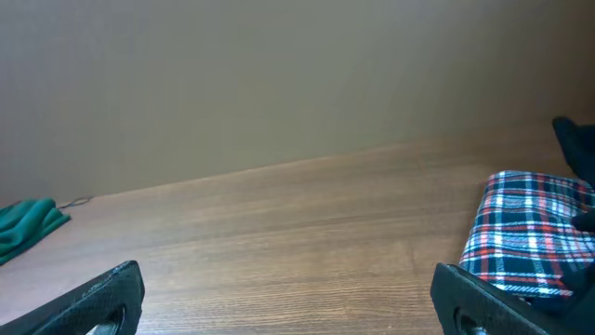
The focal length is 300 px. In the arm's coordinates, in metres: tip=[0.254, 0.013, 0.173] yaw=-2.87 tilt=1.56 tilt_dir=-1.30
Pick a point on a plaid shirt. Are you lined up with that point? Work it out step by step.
Plaid shirt: pixel (527, 247)
Where the gripper would land if lowered straight down: below the picture
Gap right in the picture: about 0.182 m
Gap up in the picture: about 0.143 m
Picture right, in the arm's axes = (cos(yaw), sin(yaw)) = (cos(-2.87), sin(-2.87)) = (-0.963, -0.268)
Picture up, in the arm's axes = (-sin(yaw), cos(yaw)) = (0.268, -0.963)
Move = gap right * picture right + gap up * picture up = 0.182 * (-0.963, -0.268) + 0.143 * (0.268, -0.963) = (-0.137, -0.186) m
Target = tip + move = (0.254, 0.013) + (-0.137, -0.186) = (0.117, -0.173) m
Distance to move = sqrt((-0.137)^2 + (-0.186)^2) = 0.231 m
Lined up (within 0.02 m)? 0.231 >= 0.02, so no
